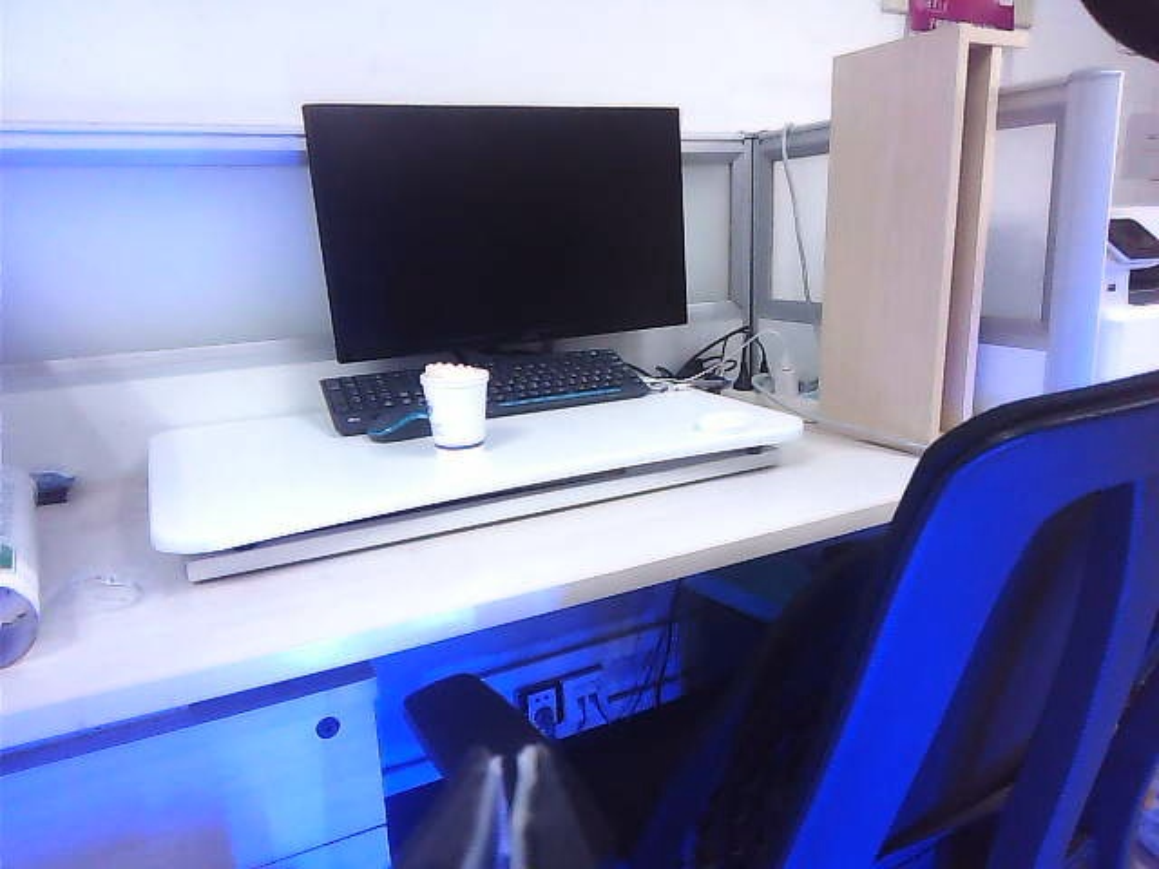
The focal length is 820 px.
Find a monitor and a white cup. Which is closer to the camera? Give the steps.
Monitor: pixel (493, 225), depth ≈ 120.1 cm
White cup: pixel (457, 404), depth ≈ 93.9 cm
Comparison: 93.9 < 120.1
Closer: white cup
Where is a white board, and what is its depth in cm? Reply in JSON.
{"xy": [272, 482], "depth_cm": 88.0}
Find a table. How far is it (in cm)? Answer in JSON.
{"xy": [544, 582], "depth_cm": 74.7}
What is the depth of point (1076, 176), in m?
1.007
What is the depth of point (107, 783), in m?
0.761
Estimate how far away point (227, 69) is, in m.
1.113
